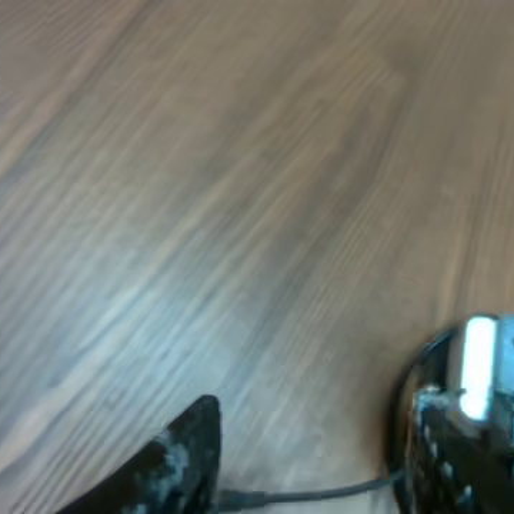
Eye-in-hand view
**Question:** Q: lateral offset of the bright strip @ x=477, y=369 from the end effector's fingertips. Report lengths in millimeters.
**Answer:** Maybe 57 millimeters to the right.

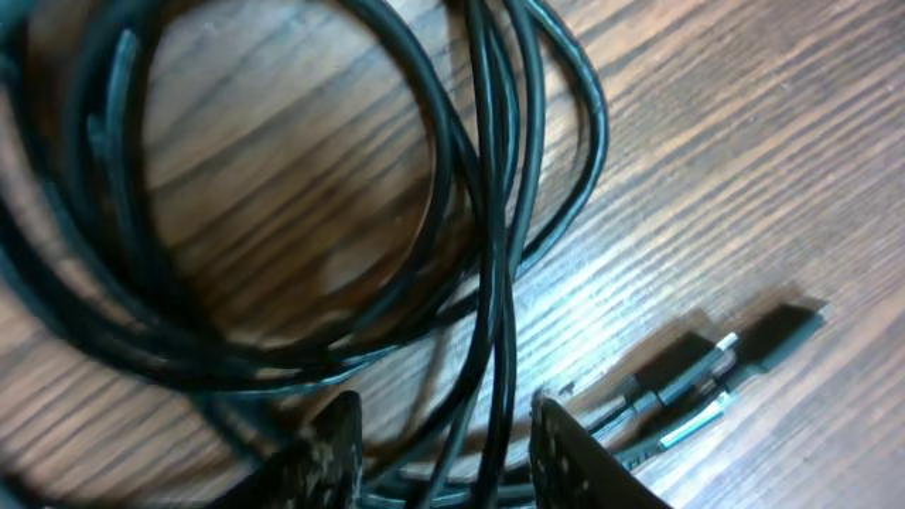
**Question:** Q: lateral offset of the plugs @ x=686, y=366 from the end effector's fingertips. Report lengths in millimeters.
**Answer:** Maybe 72 millimeters to the right.

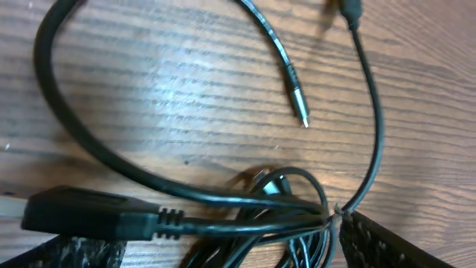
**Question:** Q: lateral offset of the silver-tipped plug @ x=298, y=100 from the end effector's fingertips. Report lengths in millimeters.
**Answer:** Maybe 41 millimeters to the right.

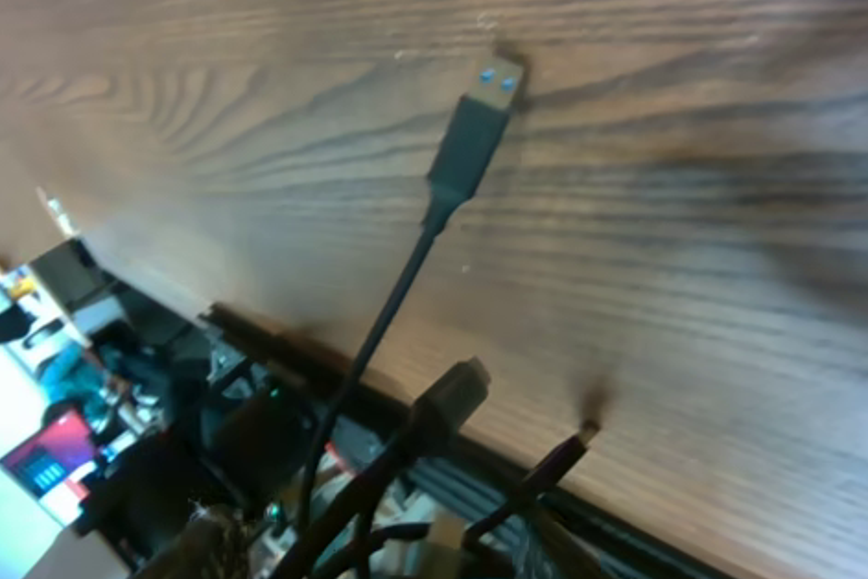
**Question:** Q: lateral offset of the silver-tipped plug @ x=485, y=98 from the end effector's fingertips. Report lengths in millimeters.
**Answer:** Maybe 27 millimeters to the right.

